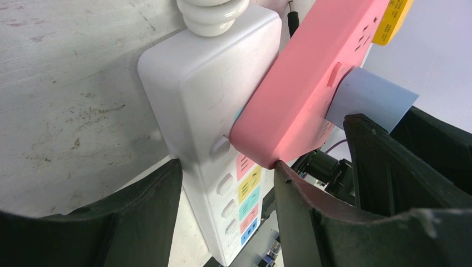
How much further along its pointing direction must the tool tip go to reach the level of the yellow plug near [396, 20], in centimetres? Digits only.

20.4

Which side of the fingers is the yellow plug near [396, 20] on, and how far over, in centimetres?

19.3 to the right

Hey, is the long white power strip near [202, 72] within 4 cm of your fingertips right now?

No.

